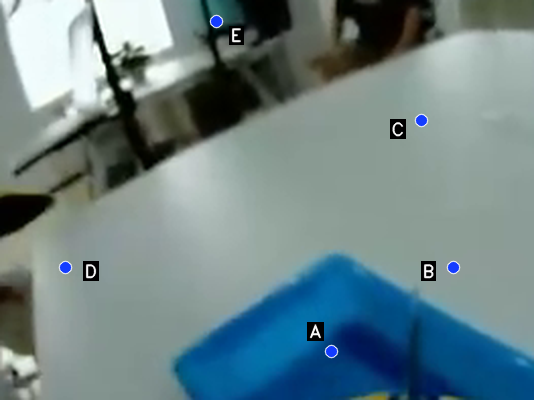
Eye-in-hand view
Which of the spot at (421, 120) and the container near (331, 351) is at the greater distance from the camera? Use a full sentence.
Of the spot at (421, 120) and the container near (331, 351), the one sitting further away is the spot at (421, 120).
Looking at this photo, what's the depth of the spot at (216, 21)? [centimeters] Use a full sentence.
By my estimate, the spot at (216, 21) is 174.0 cm from the camera.
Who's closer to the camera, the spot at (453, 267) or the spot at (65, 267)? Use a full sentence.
Between the spot at (65, 267) and the spot at (453, 267), the nearer to the camera turns out to be the spot at (453, 267).
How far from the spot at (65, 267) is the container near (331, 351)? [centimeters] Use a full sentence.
distance from the container near (331, 351) to the spot at (65, 267) is roughly 41.4 cm
